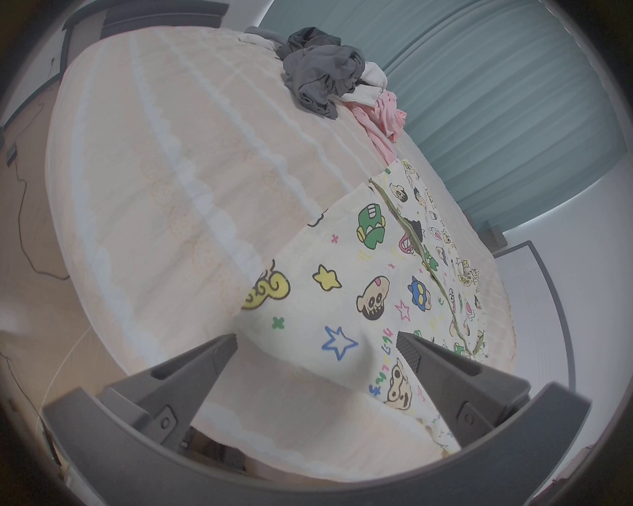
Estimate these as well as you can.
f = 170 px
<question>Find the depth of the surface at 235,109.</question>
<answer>~145 mm</answer>
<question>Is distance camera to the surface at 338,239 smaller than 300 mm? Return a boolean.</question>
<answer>true</answer>
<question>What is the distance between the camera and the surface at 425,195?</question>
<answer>~361 mm</answer>
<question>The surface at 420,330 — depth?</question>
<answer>~172 mm</answer>
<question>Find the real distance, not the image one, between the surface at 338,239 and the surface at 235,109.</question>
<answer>~183 mm</answer>
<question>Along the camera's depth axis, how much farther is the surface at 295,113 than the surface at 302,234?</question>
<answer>~80 mm</answer>
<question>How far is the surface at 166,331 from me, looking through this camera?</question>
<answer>~66 mm</answer>
